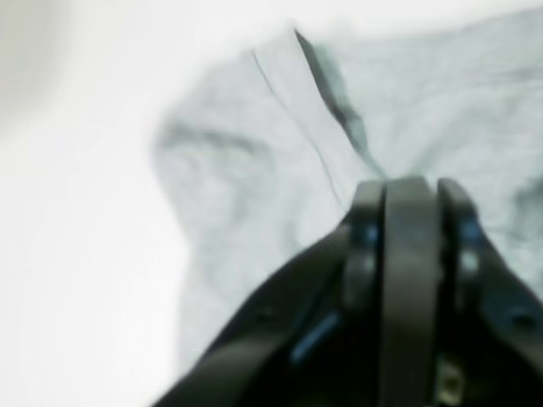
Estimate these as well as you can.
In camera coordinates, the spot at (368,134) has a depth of 33.0 centimetres.
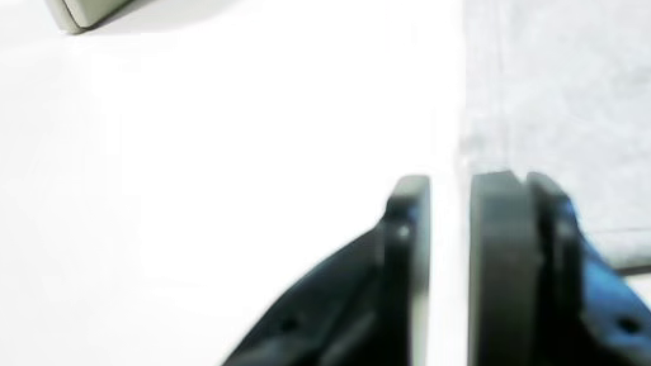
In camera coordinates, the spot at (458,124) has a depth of 31.7 centimetres.
